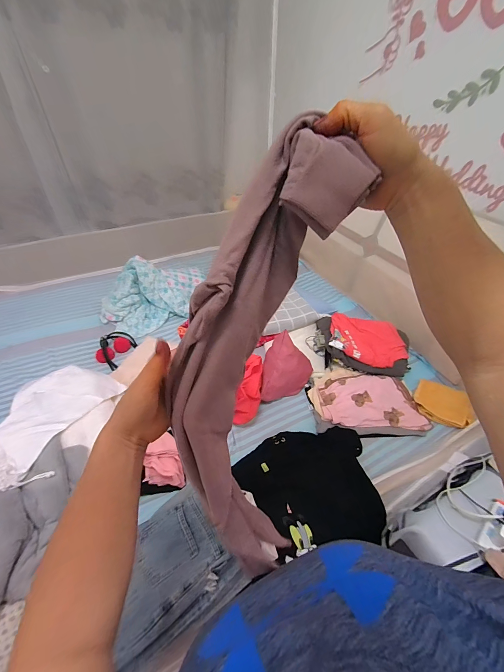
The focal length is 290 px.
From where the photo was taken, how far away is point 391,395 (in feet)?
3.729

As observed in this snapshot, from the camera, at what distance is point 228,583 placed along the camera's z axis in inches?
25.41

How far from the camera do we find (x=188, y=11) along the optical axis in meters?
1.672

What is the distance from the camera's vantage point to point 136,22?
5.449 ft

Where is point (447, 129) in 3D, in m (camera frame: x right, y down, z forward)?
(0.789, -0.834, 1.169)

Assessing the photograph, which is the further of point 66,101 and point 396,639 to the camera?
point 66,101

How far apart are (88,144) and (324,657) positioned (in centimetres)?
244.9

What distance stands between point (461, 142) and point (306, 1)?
1.050 metres

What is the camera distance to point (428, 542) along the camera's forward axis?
0.890 m

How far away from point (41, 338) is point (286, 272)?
4.876 ft

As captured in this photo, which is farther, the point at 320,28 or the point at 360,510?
the point at 320,28

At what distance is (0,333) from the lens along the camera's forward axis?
139.4 centimetres

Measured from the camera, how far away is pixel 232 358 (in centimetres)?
31.5

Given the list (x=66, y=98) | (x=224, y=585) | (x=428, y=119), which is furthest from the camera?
(x=66, y=98)

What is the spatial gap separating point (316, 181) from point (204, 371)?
21.0 cm

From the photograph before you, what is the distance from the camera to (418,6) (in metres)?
1.133

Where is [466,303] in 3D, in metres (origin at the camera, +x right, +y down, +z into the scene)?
(0.196, -0.030, 0.265)

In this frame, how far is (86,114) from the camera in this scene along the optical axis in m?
1.778

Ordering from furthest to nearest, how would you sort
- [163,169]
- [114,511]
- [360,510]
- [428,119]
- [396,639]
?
1. [163,169]
2. [428,119]
3. [360,510]
4. [114,511]
5. [396,639]

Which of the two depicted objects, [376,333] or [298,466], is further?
[376,333]

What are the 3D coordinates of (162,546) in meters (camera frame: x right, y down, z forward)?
(-0.216, 0.509, 0.702)

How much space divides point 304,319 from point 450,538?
91.1cm

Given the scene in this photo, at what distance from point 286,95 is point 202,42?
0.664 meters
